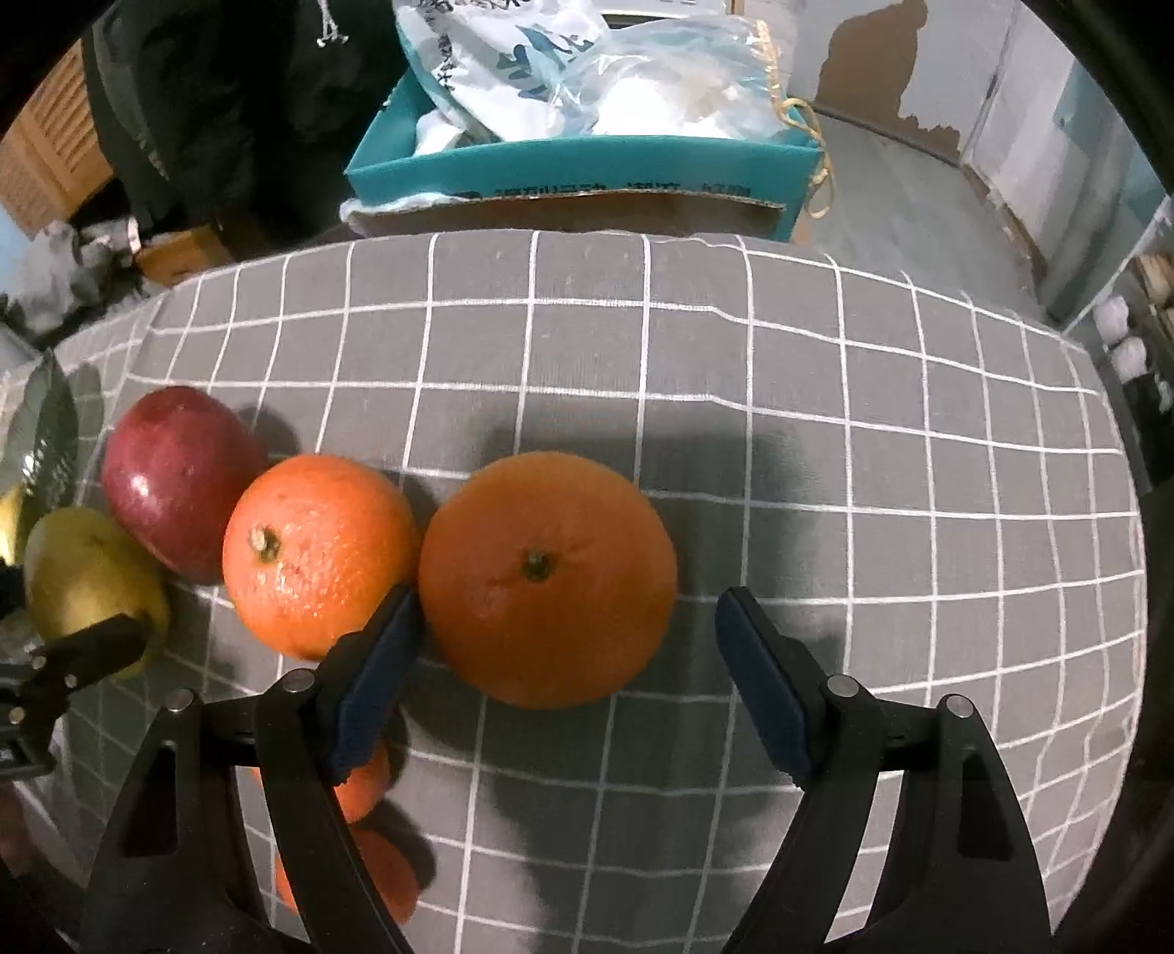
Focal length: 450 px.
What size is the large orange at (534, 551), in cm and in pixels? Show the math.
Real span ~ 6.2 cm
Endpoints: (492, 463), (604, 695)
Apparent span = sqrt((604 - 492)**2 + (695 - 463)**2) = 258 px
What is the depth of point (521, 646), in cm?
9.1
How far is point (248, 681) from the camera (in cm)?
13.1
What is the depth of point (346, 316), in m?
0.166
